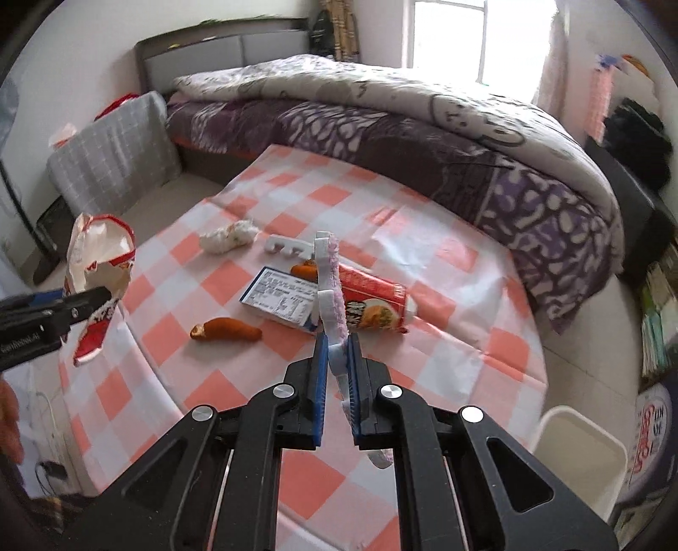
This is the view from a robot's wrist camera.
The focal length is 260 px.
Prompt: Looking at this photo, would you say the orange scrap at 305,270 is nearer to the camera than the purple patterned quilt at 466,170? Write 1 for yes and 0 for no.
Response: 1

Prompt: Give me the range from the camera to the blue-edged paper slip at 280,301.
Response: 28.0 centimeters.

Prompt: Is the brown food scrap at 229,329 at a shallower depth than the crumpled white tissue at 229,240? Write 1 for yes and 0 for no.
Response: 1

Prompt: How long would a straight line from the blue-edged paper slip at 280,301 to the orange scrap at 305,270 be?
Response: 5.0 centimeters.

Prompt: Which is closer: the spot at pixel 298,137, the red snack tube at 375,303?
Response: The red snack tube at 375,303.

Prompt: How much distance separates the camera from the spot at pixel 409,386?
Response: 23.3 centimeters.

